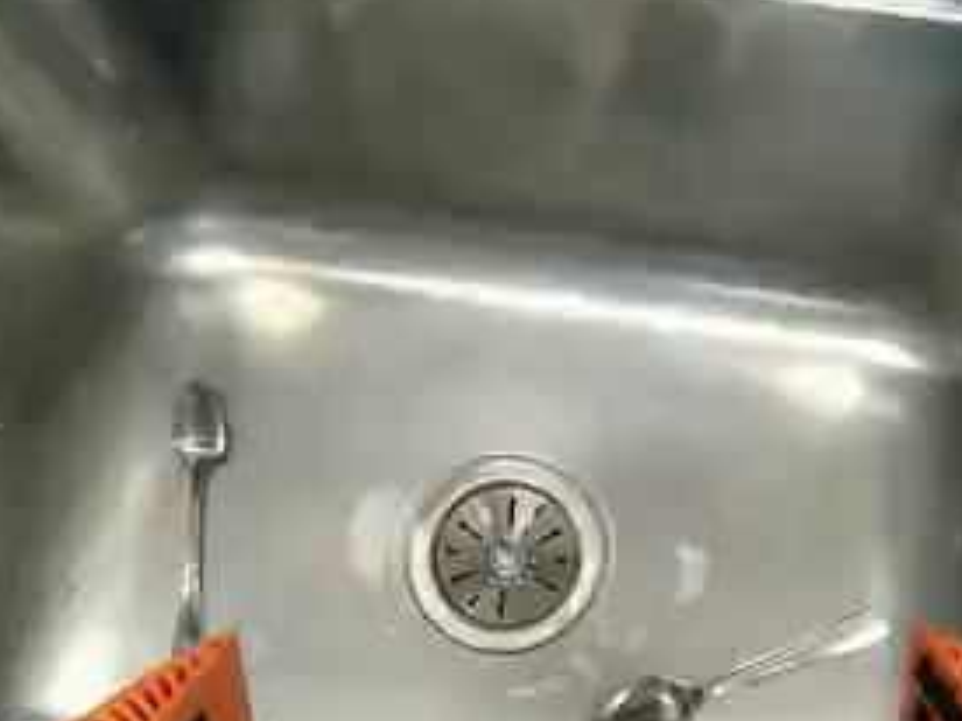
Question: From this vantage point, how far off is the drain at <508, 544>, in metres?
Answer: 0.48 metres

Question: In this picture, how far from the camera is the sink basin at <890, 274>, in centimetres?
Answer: 46 centimetres

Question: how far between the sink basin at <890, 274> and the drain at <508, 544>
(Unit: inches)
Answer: 10 inches

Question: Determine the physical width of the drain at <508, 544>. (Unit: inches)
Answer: 4 inches

